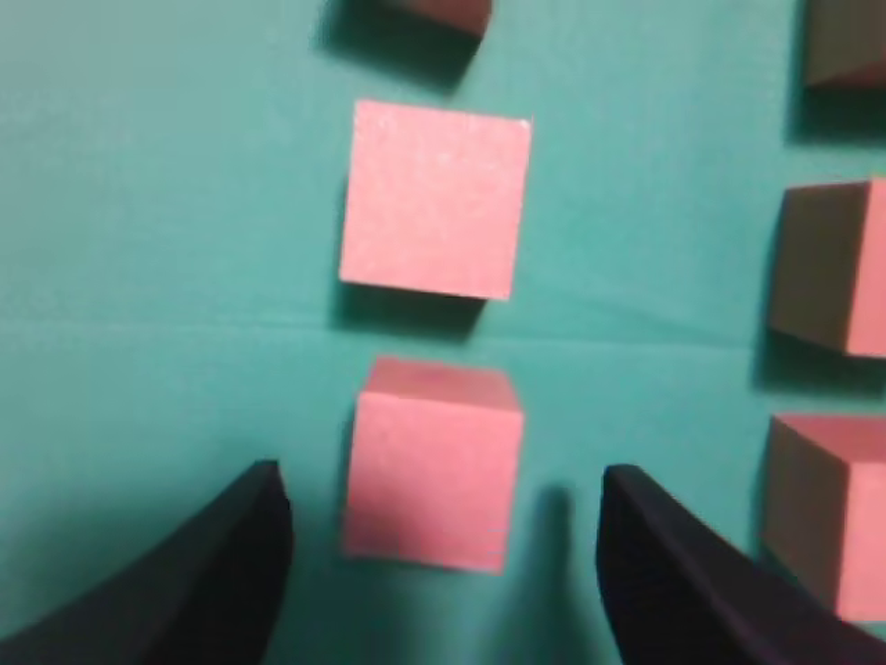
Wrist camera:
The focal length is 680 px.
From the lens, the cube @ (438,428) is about 121 millimeters away.
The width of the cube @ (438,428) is 30 millimeters.
